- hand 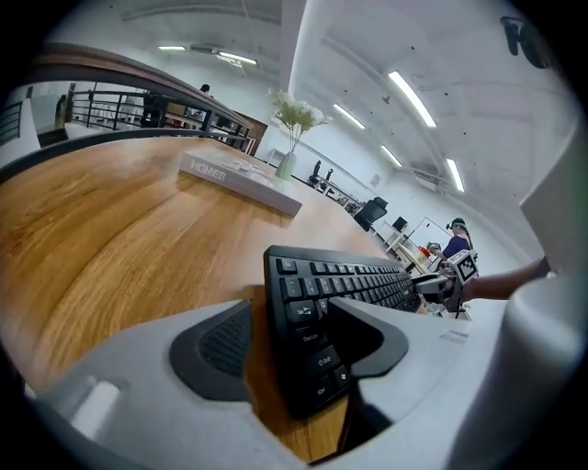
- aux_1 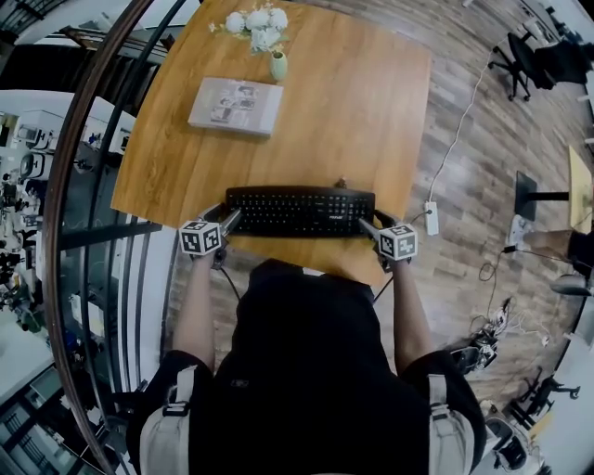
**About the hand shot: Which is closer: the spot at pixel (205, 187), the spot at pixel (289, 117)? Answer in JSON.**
{"estimate": "spot at pixel (205, 187)"}

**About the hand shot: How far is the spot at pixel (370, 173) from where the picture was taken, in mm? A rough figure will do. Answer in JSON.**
{"estimate_mm": 5408}

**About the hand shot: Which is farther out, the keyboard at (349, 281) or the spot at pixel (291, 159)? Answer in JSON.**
{"estimate": "spot at pixel (291, 159)"}

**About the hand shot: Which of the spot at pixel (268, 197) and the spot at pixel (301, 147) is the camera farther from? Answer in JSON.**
{"estimate": "spot at pixel (301, 147)"}

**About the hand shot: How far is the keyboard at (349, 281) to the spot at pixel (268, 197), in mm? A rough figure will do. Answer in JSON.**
{"estimate_mm": 235}

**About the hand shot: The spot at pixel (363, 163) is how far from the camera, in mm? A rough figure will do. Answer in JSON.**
{"estimate_mm": 5202}

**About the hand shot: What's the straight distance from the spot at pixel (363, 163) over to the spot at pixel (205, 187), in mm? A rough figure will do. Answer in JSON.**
{"estimate_mm": 6582}

